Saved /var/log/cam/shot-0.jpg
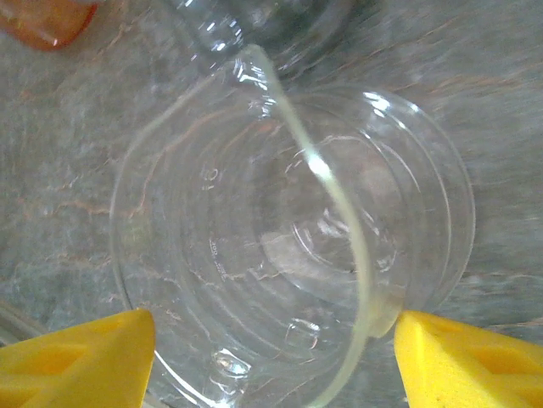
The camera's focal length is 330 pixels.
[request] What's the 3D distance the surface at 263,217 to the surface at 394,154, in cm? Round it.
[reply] 7 cm
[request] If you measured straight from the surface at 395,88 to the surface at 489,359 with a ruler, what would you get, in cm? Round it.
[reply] 12 cm
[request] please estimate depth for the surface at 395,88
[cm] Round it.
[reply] 15 cm
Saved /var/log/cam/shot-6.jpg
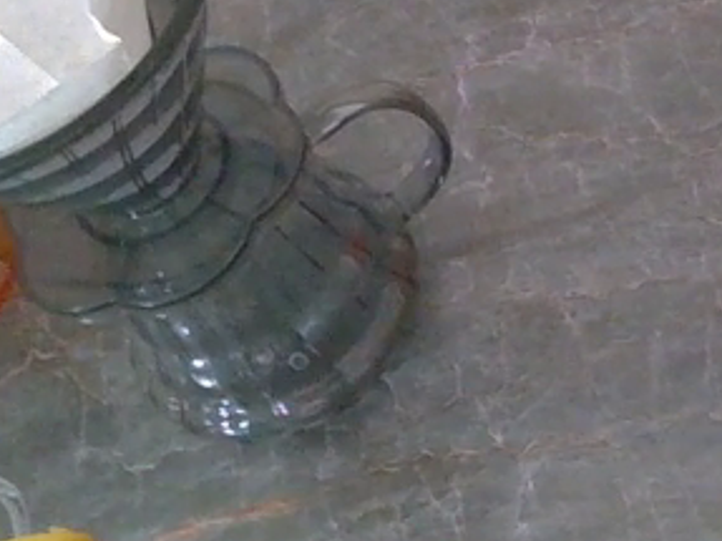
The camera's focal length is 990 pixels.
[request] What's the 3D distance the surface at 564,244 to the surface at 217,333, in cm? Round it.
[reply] 13 cm
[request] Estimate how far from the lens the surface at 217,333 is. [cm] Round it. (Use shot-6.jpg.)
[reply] 31 cm
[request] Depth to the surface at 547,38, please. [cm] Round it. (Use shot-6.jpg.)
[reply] 41 cm
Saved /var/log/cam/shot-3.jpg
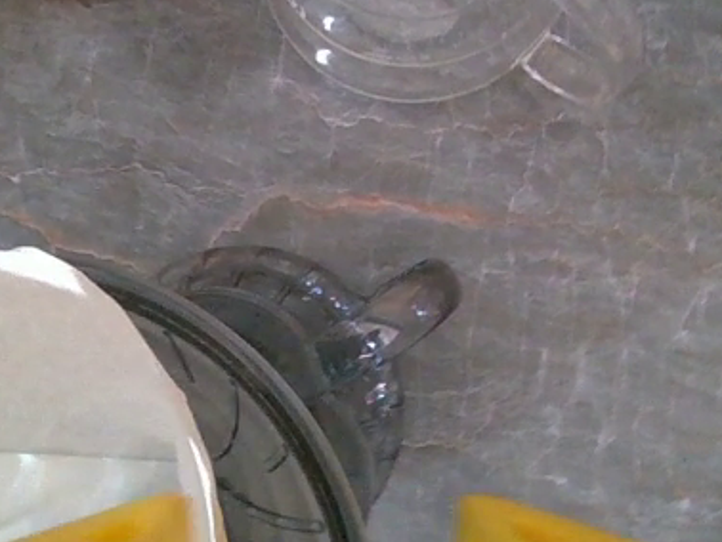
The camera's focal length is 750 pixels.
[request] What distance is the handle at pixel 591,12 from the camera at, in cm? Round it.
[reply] 27 cm
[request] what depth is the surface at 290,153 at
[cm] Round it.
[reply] 27 cm
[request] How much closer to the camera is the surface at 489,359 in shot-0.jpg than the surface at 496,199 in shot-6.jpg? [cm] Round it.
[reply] 31 cm
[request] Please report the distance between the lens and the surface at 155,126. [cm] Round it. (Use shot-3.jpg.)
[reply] 28 cm
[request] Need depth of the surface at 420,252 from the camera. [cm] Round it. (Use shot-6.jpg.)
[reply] 38 cm
